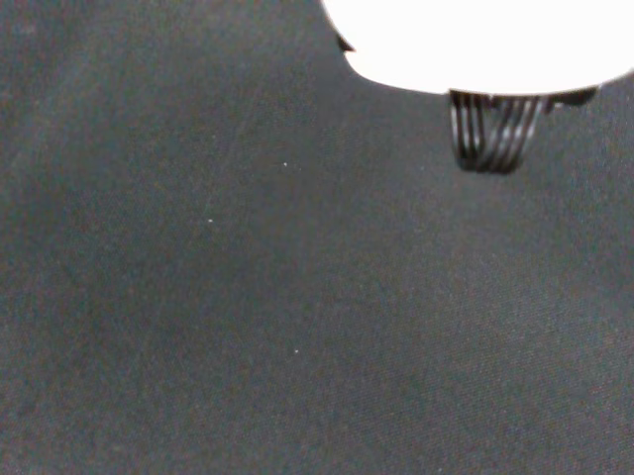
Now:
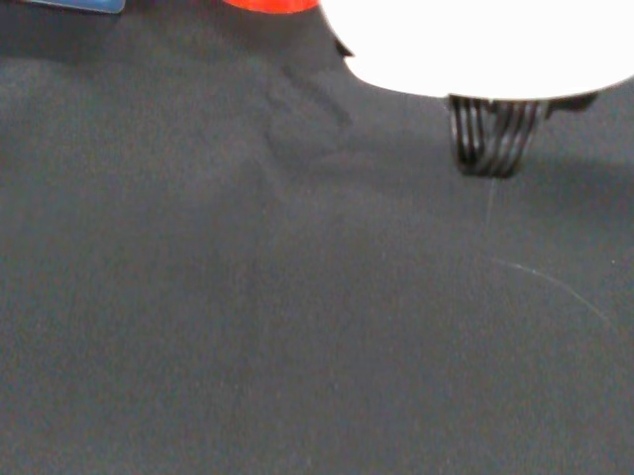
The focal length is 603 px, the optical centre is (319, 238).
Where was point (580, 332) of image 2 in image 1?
out of view
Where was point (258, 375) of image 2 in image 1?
out of view
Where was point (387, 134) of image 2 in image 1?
out of view
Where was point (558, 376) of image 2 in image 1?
out of view
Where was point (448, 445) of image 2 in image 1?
out of view
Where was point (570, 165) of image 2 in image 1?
out of view
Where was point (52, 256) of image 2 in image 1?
[528, 209]
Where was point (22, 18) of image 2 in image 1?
out of view
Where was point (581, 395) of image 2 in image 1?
out of view
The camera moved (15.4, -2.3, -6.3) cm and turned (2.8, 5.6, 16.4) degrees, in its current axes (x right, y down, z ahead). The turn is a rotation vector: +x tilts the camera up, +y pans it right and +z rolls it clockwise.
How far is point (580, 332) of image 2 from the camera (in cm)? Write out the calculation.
Match in image 1: out of view, so can't triangulate
Depth by eye ≈ 26.9 cm
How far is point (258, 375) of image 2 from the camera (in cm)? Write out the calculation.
Match in image 1: out of view, so can't triangulate
Depth by eye ≈ 24.8 cm
